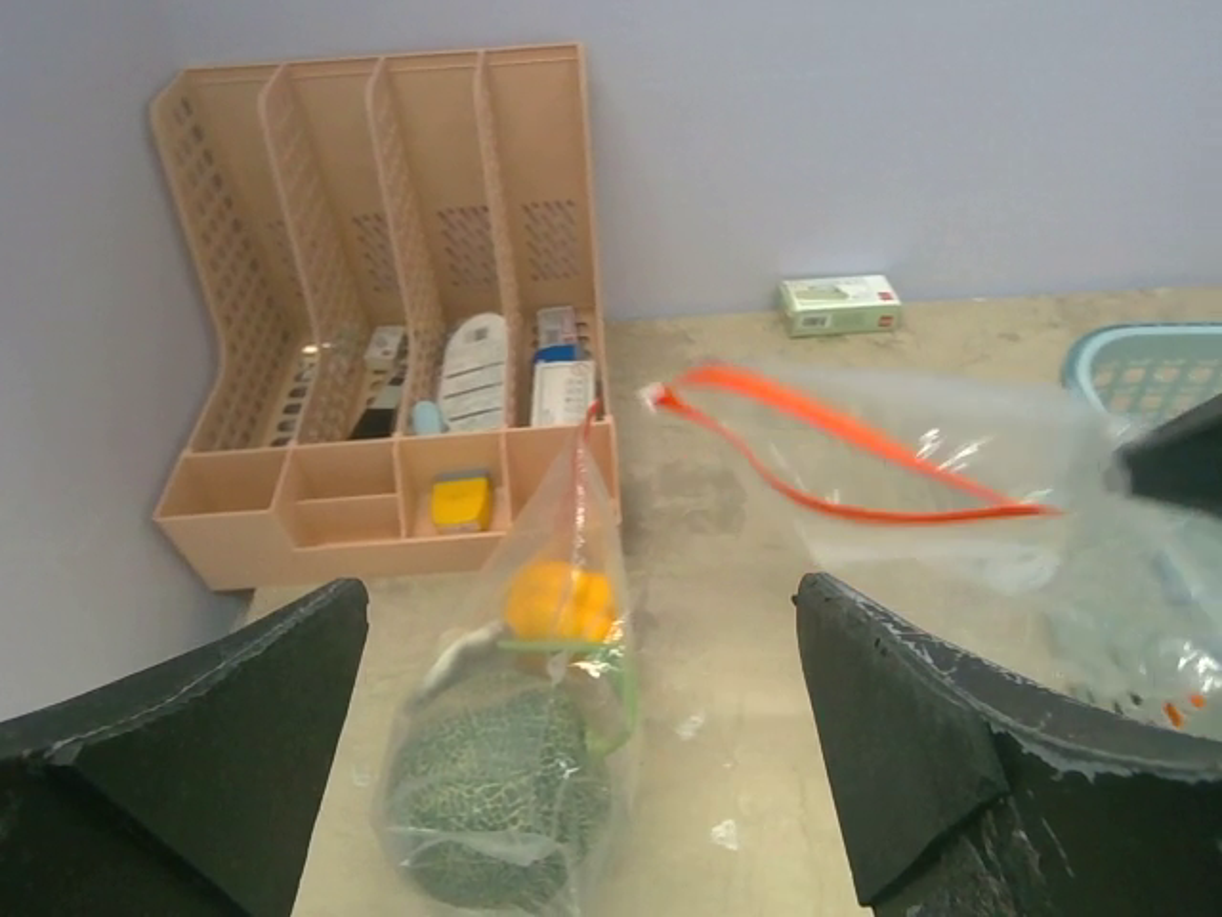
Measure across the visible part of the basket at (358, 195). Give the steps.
Real size ≈ 41.8 cm
Edge pixels: (357, 59), (389, 574)
Size in pixels = √((389 - 357)² + (574 - 59)²) = 516 px
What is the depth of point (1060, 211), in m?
0.741
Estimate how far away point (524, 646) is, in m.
0.418
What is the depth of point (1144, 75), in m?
0.652
